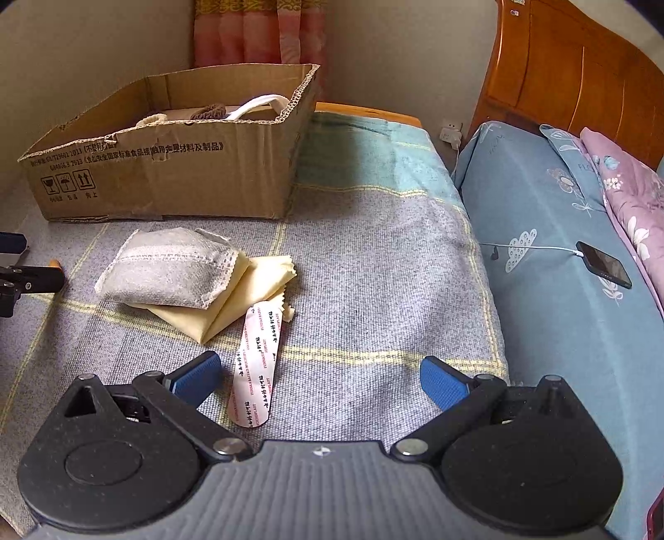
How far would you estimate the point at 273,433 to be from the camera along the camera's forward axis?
132 millimetres

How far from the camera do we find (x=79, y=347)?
14.5 centimetres

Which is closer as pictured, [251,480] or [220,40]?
[251,480]

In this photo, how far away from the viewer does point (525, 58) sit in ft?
2.166

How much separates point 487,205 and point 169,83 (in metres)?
0.848

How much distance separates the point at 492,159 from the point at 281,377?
3.075ft

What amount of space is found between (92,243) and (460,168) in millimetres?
1135

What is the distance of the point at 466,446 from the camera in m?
0.052

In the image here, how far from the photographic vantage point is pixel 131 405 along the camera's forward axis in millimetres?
78

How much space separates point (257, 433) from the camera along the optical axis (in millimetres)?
132

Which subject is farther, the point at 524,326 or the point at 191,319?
the point at 524,326

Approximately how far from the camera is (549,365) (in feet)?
1.430

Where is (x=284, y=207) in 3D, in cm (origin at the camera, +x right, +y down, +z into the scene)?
(-2.6, -5.4, 21.4)

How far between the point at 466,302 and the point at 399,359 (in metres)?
0.067

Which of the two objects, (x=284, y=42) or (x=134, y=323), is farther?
(x=284, y=42)

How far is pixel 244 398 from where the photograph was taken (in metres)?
0.142

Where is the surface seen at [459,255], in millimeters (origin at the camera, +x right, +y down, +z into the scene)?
(101, -22, 211)
